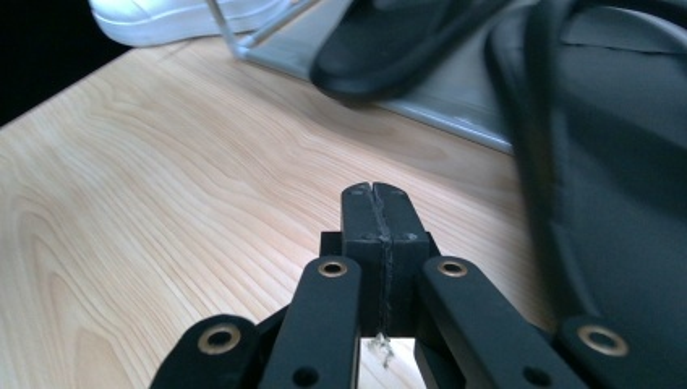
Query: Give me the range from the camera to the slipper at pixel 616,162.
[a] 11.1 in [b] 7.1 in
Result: [b]
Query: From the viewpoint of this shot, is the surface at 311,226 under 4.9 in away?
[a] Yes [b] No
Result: [b]
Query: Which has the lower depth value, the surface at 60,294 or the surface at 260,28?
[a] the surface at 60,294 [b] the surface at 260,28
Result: [a]
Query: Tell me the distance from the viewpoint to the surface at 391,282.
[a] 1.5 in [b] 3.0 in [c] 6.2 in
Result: [b]
